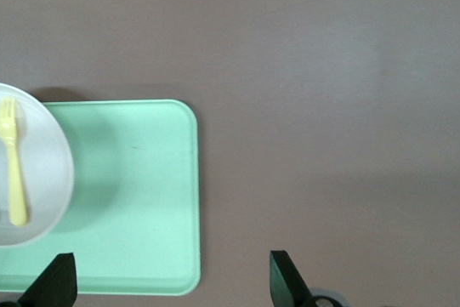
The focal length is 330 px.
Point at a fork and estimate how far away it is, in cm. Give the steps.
Position in the image: (4, 124)
Edge pixels: (3, 98), (17, 225)
Size in the image = √((17 - 3)² + (225 - 98)²) = 128 px
Actual size ≈ 16.3 cm
Distance = focal length × actual size / size in the image = 330 × 16.3 / 128 = 42.0 cm
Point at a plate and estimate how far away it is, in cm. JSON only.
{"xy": [46, 162], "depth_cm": 43.0}
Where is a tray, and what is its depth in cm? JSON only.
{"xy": [129, 224], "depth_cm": 44.2}
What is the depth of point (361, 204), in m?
0.420
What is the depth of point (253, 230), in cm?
43.5
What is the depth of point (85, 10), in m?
0.412
